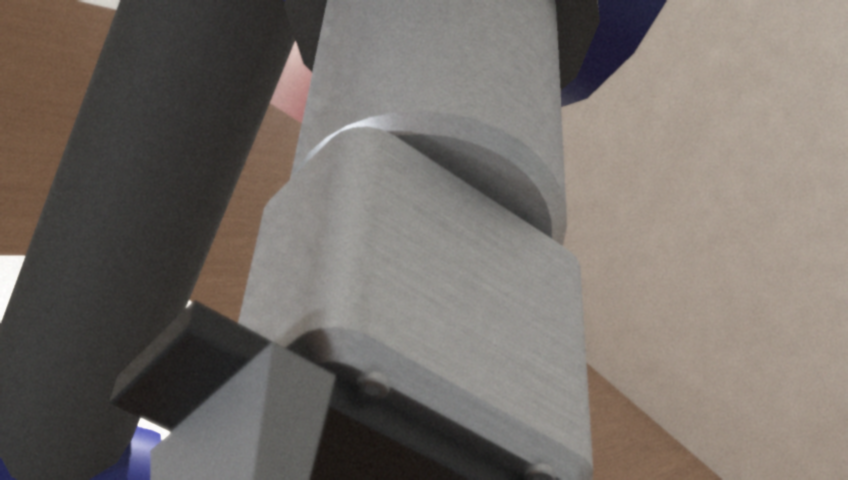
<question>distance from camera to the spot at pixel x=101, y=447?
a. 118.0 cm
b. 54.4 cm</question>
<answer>b</answer>
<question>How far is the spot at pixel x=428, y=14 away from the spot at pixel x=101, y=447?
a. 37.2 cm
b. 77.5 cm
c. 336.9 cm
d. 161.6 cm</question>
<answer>a</answer>
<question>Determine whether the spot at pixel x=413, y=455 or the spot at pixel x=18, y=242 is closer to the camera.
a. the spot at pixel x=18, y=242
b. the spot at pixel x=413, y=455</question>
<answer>b</answer>
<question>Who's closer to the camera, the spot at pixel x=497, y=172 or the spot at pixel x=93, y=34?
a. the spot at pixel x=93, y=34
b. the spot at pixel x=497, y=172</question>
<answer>b</answer>
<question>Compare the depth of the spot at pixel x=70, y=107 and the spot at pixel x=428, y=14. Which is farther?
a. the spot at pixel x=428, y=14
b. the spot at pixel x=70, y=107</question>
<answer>b</answer>
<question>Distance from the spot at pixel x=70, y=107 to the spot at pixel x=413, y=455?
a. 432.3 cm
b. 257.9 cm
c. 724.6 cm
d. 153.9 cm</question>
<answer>a</answer>
